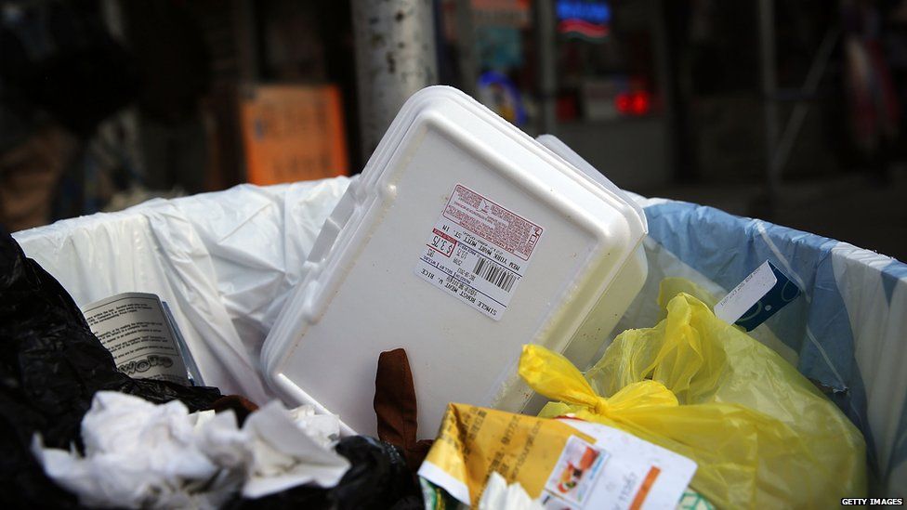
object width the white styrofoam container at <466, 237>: 7.3 inches
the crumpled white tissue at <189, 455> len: 6.1 inches
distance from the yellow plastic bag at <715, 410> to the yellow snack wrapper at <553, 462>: 3.9 inches
